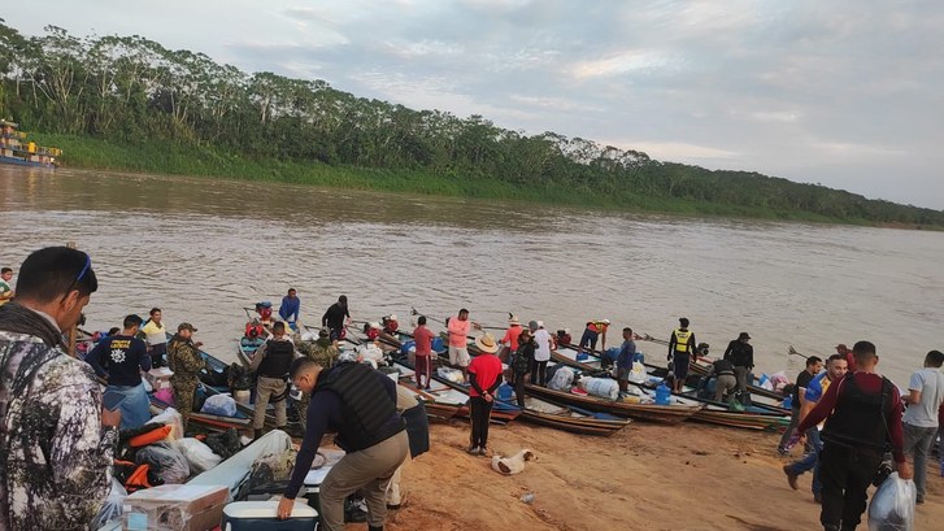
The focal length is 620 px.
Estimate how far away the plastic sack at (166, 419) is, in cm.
546.1
